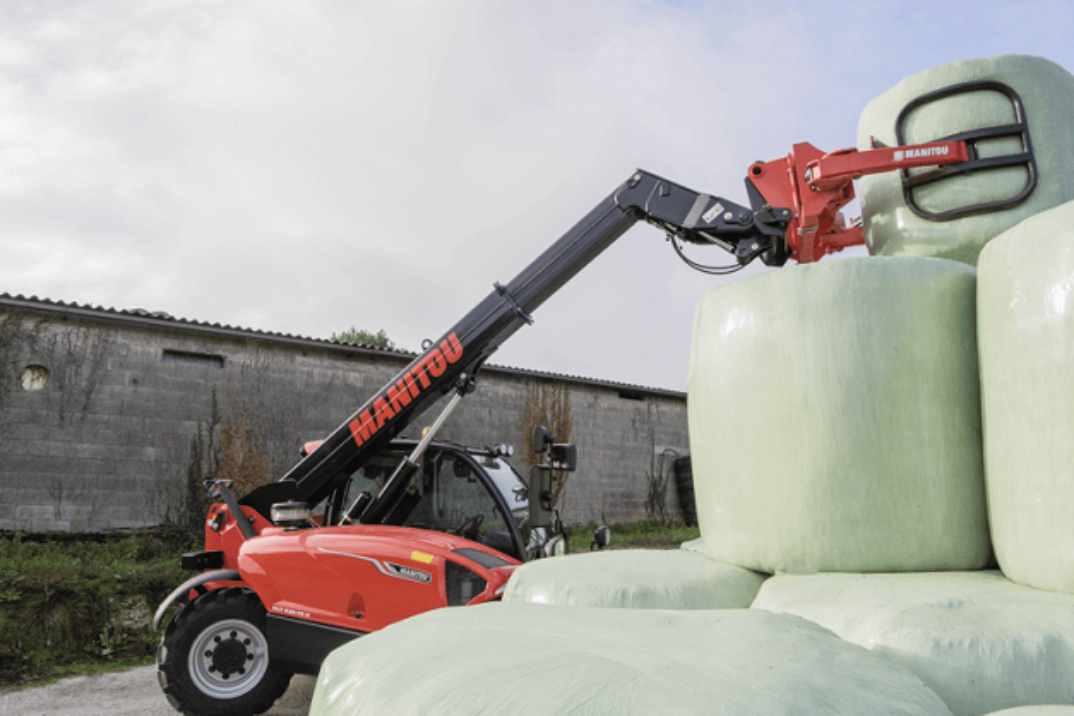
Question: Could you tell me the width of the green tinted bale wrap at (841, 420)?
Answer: about 1.09 m

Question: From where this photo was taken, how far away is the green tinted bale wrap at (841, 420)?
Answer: about 2.99 m

